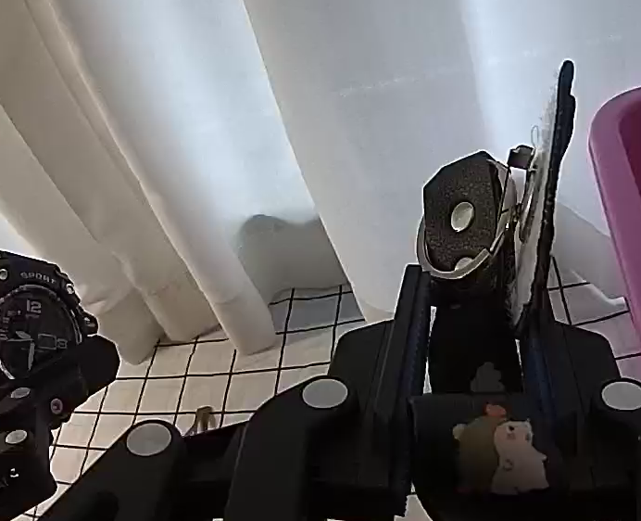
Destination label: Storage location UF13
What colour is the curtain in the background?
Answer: The curtain is white.
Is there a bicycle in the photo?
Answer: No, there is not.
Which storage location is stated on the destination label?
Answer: Storage location UF13.
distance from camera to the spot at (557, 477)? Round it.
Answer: 7 centimetres
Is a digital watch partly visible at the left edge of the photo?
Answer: Yes, part of a digital watch is visible at the left edge.
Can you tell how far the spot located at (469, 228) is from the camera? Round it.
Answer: 12 centimetres
